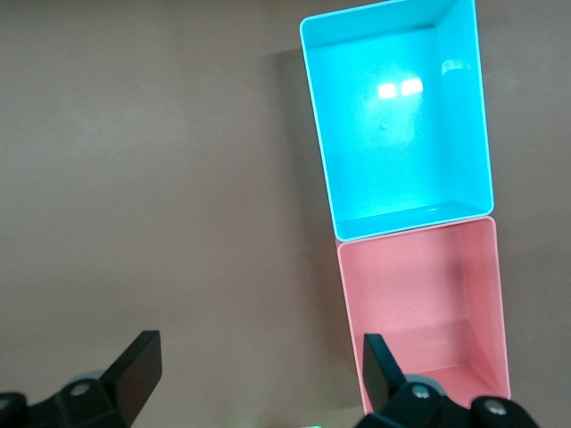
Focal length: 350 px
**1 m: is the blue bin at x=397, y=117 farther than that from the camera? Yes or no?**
No

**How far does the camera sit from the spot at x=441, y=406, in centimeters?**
10.0 cm

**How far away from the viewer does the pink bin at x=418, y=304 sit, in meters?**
0.642 m

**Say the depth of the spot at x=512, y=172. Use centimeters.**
60.1 cm

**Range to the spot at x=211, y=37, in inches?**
22.3 in

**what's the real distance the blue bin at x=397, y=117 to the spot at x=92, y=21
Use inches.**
20.9 in

